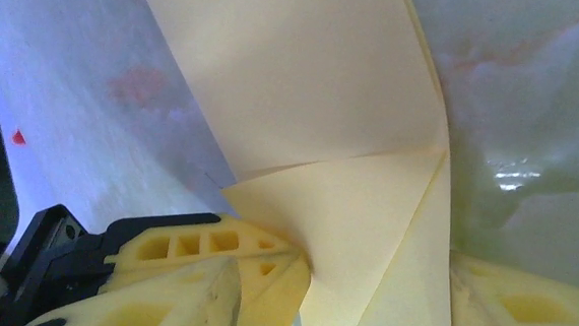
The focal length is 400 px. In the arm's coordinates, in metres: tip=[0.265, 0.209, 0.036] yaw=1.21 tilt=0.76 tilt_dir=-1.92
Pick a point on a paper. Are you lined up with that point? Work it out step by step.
Paper: at (348, 208)
Where the gripper would land if lowered straight down: (393, 223)
Gap right in the image ≈ -0.016 m
Gap up in the image ≈ -0.003 m
Image right, in the arm's axes = (cos(yaw), sin(yaw)) = (cos(1.21), sin(1.21)) = (0.353, 0.936)
Image up, in the arm's axes = (-sin(yaw), cos(yaw)) = (-0.936, 0.353)
Move = gap right · image right + gap up · image up = -0.016 · (0.353, 0.936) + (-0.003) · (-0.936, 0.353) = (-0.003, -0.016) m
Target = tip + move = (0.265, 0.209) + (-0.003, -0.016) = (0.262, 0.193) m
Distance to move = √((-0.003)² + (-0.016)²) = 0.016 m
Lined up (within 0.02 m)? 0.016 < 0.02, so yes
